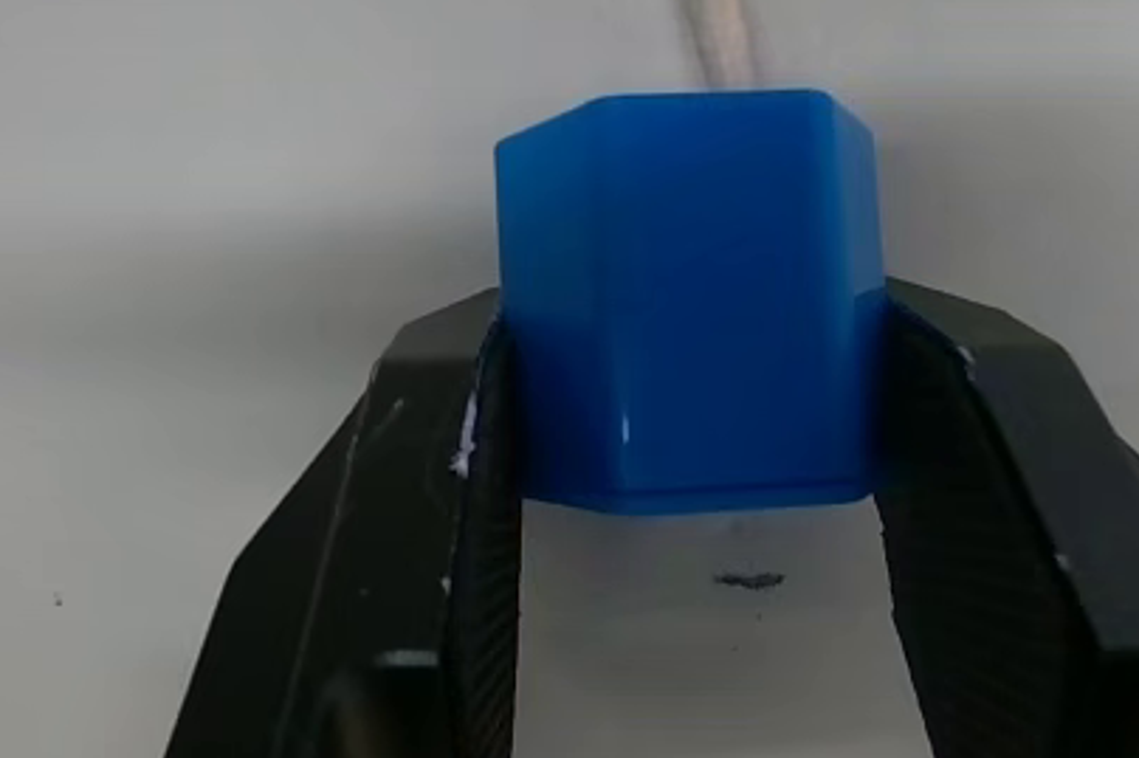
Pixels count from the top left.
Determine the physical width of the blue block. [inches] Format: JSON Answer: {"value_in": 1.2}
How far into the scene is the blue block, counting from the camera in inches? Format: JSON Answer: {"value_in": 3.1}
